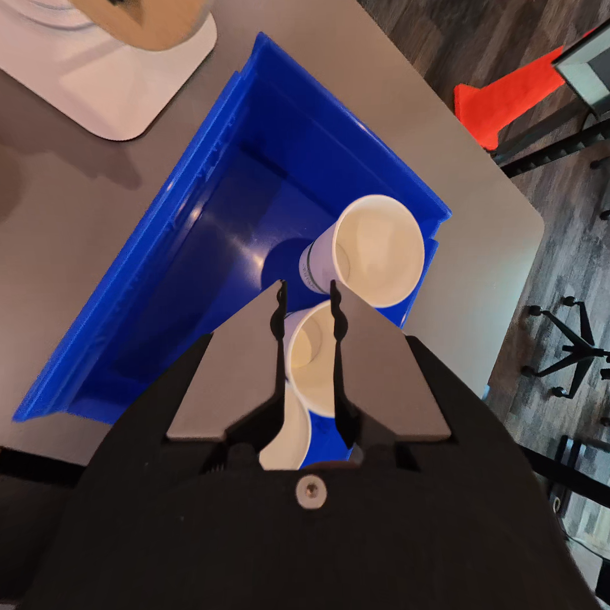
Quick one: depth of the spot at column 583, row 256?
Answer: 188.4 centimetres
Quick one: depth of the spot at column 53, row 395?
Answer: 16.4 centimetres
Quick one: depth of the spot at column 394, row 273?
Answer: 22.4 centimetres
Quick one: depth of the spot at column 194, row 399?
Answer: 7.1 centimetres
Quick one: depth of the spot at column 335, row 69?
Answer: 32.0 centimetres
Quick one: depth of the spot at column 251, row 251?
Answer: 28.7 centimetres
